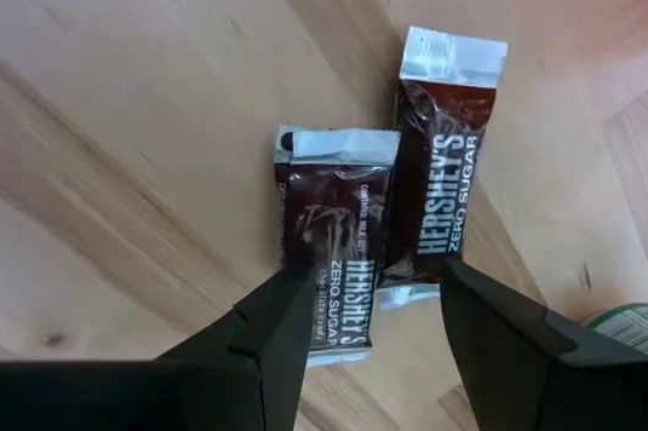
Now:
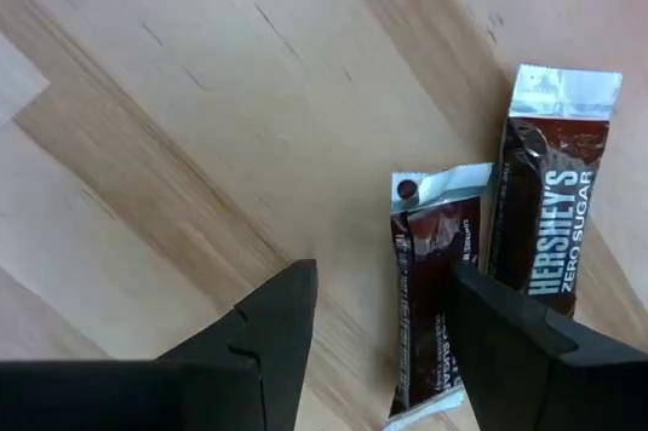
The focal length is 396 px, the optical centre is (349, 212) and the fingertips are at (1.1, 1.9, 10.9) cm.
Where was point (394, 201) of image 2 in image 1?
[276, 150]
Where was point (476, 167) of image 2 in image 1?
[376, 133]
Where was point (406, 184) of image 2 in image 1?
[289, 135]
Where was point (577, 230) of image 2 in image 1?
[463, 193]
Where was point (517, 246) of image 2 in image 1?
[406, 206]
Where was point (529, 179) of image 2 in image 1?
[419, 142]
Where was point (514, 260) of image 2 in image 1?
[402, 220]
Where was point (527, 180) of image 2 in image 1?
[417, 143]
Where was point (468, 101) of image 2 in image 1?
[361, 59]
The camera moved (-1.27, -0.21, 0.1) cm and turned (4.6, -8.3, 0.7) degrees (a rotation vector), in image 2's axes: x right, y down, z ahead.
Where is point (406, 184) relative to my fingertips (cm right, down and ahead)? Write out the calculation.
In image 1: (289, 135)
Lens distortion: small
Without the rotation = (289, 135) rotated by (-4.6, 8.3, -0.7) degrees = (346, 169)
Shift in x = 346 - 406 = -60 px
Pixels from centre = 346 - 349 = -3 px
Depth = (focal length * move right - pixels from centre * move ahead) / shift = (396 * (-1.27) - (-3) * 0.1) / (-60) = (-502.92 - (-0.3)) / (-60) = -502.62 / (-60) = 8.4 cm
Right of the camera = (x - centre x) * depth / focal length = (406 - 349) * 8.4 / 396 = 1.2 cm
Down from the camera = (y - centre y) * depth / focal length = (184 - 212) * 8.4 / 396 = -0.6 cm
Offset = (right, down, depth) - fingertips = (1.2, -0.6, 8.4) - (1.1, 1.9, 10.9) = (0.1, -2.5, -2.5) cm
Would the fingertips close on that exact spot? no
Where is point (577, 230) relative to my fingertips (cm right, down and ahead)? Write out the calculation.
In image 1: (463, 193)
Lens distortion: small
Without the rotation = (463, 193) rotated by (-4.6, 8.3, -0.7) degrees = (528, 223)
Shift in x = 528 - 577 = -49 px
Pixels from centre = 528 - 349 = 179 px
Depth = (focal length * move right - pixels from centre * move ahead) / shift = (396 * (-1.27) - 179 * 0.1) / (-49) = (-502.92 - 17.9) / (-49) = -520.82 / (-49) = 10.6 cm
Right of the camera = (x - centre x) * depth / focal length = (577 - 349) * 10.6 / 396 = 6.1 cm
Down from the camera = (y - centre y) * depth / focal length = (230 - 212) * 10.6 / 396 = 0.5 cm
Offset = (right, down, depth) - fingertips = (6.1, 0.5, 10.6) - (1.1, 1.9, 10.9) = (5.0, -1.4, -0.3) cm
Would the fingertips close on that exact spot? no
